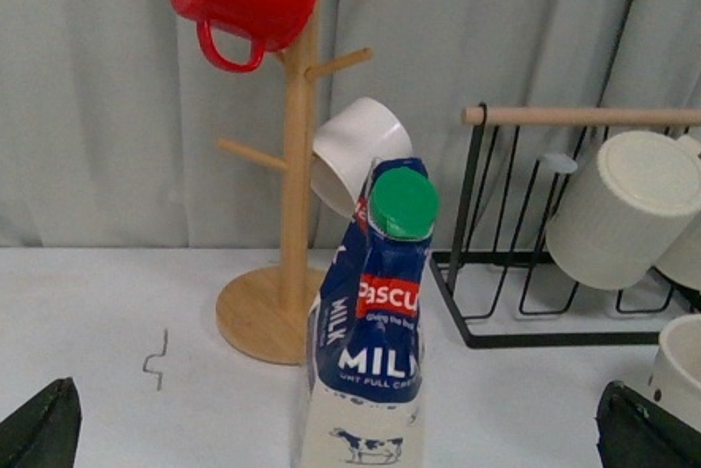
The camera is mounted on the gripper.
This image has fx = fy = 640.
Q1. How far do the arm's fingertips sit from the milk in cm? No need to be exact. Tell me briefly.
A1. Looks like 21 cm.

